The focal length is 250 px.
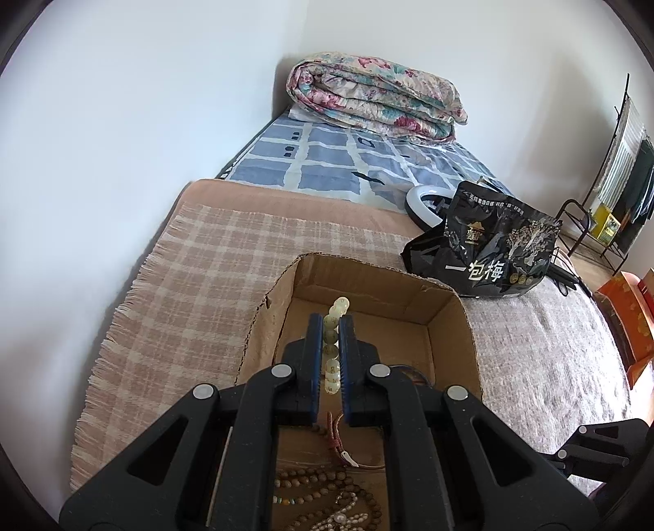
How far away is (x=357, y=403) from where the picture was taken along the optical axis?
68 mm

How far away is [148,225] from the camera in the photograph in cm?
26.6

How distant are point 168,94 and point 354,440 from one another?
428 mm

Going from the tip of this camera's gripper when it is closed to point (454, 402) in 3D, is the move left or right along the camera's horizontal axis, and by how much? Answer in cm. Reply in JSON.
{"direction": "right", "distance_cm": 3.8}

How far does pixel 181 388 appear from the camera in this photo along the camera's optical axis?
16.4 cm

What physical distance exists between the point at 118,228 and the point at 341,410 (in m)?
0.289

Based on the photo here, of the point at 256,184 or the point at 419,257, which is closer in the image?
the point at 419,257

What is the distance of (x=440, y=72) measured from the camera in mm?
1036

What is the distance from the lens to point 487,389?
209 mm

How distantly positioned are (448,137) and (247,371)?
3.641 feet

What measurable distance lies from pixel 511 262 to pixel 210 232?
0.410 metres

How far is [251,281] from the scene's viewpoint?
0.266 meters

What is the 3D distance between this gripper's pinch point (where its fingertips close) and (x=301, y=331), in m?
0.105

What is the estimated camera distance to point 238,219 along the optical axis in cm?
33.4

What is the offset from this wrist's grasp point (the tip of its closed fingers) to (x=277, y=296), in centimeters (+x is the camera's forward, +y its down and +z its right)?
(6.8, -0.3, -4.1)

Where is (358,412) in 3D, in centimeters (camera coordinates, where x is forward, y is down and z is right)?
(6.5, 4.6, 0.9)

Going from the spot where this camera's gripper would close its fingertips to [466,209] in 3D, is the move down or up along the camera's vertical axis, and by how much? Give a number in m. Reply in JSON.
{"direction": "up", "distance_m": 0.085}

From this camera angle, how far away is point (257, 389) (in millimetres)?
68

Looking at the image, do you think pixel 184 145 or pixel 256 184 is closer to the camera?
pixel 184 145

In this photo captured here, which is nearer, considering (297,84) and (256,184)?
(256,184)

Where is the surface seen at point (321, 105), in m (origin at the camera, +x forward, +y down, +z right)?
(0.807, -0.561, -0.025)

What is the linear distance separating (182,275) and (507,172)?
1.978 metres

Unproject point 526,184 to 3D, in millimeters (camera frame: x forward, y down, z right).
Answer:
(1454, -571, 1540)

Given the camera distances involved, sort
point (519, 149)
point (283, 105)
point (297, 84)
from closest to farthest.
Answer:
point (297, 84)
point (283, 105)
point (519, 149)

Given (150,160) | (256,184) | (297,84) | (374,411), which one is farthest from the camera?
(297,84)

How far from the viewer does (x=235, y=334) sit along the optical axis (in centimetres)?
21.6

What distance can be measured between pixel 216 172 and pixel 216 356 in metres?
0.406
